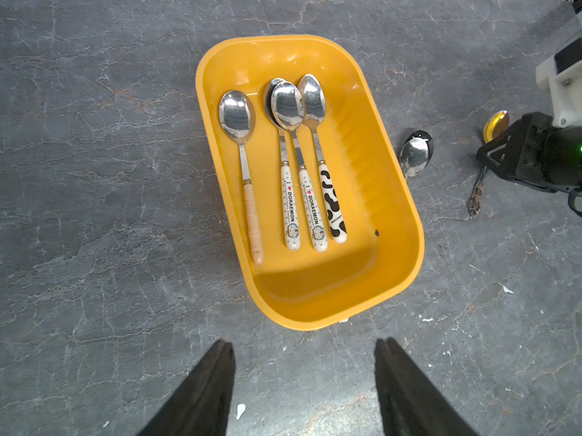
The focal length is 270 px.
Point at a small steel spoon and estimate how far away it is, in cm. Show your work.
Pixel: (310, 88)
Opposite edges: (308, 74), (334, 240)
Apparent span = √((334 − 308)² + (240 − 74)²) = 168 px
Physical span ≈ 17.6 cm
Distance from the camera = focal length × physical span / apparent span = 270 × 17.6 / 168 = 28.3 cm
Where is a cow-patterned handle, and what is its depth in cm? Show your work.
Pixel: (326, 182)
Opposite edges: (322, 162), (341, 243)
Apparent span = √((341 − 322)² + (243 − 162)²) = 83 px
Physical span ≈ 8.5 cm
Distance from the camera = focal length × physical span / apparent span = 270 × 8.5 / 83 = 27.7 cm
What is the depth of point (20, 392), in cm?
19.6
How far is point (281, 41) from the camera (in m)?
0.266
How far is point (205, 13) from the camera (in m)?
0.328
